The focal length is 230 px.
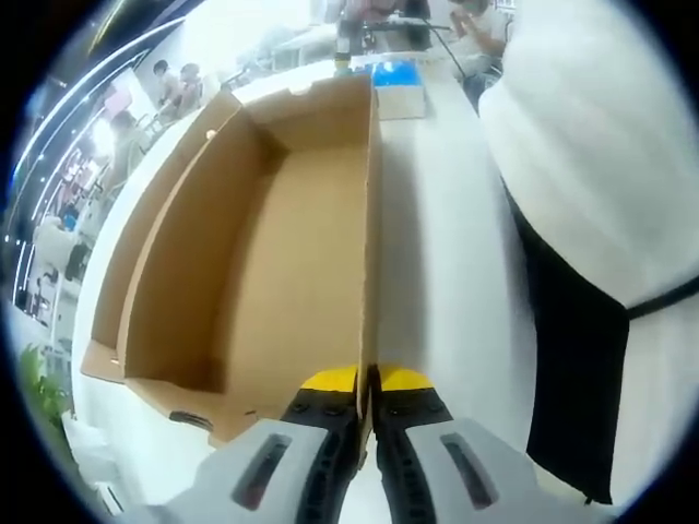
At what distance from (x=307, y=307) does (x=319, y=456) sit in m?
0.131

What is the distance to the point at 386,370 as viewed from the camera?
0.303 ft

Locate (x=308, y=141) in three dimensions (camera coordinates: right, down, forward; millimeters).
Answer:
(-64, -149, 244)

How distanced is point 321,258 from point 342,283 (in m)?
0.029

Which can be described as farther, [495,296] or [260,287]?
[260,287]

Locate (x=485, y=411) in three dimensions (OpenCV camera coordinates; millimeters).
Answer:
(87, 102, 122)

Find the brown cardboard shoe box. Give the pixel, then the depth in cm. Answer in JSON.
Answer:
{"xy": [273, 273], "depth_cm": 18.9}

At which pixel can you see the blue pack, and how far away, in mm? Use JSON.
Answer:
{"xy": [393, 74], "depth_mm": 216}

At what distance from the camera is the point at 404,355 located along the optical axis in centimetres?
15.1

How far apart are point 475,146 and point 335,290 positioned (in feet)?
0.757

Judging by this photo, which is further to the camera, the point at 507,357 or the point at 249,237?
the point at 249,237

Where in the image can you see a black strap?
(664, 297)

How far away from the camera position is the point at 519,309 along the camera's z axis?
148 millimetres

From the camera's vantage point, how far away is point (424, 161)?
22.5 cm

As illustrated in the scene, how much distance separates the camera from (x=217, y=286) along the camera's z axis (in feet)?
0.601

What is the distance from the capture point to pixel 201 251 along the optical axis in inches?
6.41

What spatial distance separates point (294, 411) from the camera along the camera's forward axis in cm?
6.6

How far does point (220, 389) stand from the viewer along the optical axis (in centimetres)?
14.5

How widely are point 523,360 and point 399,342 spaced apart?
9.9cm

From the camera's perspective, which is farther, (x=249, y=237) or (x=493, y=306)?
(x=249, y=237)
